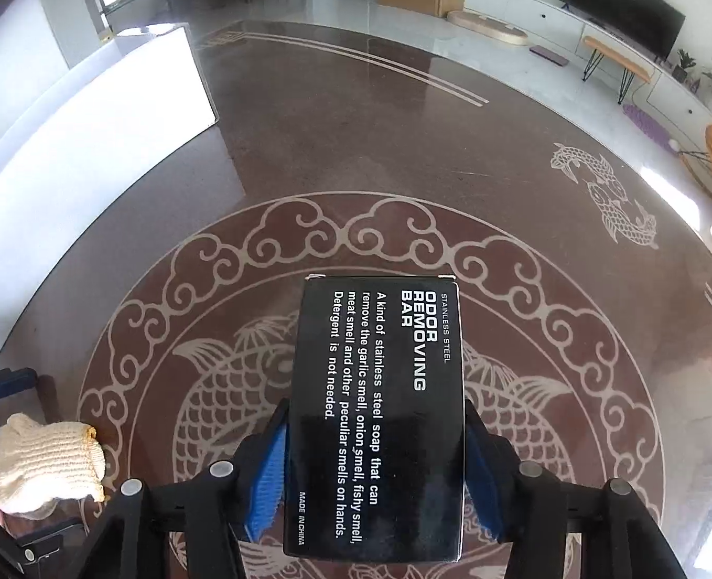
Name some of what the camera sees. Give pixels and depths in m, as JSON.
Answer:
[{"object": "black box", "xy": [376, 419], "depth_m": 0.097}, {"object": "carp medallion", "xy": [525, 419], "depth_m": 0.122}]

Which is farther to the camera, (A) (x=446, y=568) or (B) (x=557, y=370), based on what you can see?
(B) (x=557, y=370)

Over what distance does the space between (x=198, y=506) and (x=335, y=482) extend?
45mm

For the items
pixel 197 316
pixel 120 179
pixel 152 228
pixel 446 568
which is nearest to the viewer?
pixel 446 568

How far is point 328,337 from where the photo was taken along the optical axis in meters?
0.11

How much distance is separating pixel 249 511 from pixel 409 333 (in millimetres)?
76

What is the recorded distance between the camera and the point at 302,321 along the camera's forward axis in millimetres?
115

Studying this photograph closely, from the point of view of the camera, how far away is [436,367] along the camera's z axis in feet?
0.34

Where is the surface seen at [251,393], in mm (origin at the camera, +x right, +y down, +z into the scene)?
(-47, 45, 133)

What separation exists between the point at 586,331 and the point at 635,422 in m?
0.06

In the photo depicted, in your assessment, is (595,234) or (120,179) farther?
(120,179)

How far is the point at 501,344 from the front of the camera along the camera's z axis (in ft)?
0.45

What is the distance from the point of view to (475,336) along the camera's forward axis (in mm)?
141

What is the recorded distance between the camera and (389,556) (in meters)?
0.07

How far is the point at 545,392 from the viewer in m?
0.13

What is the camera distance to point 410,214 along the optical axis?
0.17m

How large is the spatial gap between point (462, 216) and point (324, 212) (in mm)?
77

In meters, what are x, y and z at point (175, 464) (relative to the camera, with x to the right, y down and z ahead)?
(-0.086, 0.079, 0.118)
